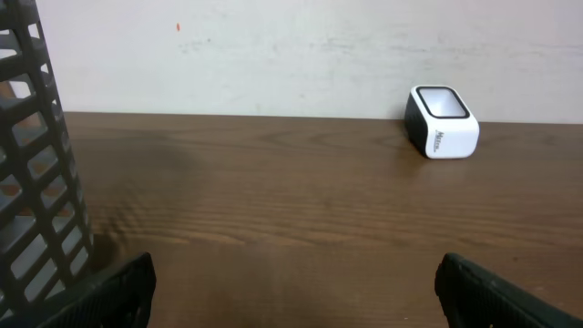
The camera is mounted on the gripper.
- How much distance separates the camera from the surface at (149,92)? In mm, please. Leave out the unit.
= 585
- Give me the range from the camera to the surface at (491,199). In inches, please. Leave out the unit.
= 15.6
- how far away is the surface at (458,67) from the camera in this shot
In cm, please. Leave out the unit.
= 56.5
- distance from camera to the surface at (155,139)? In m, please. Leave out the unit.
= 0.507
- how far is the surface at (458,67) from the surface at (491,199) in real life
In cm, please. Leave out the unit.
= 29.2
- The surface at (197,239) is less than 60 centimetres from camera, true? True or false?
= True.
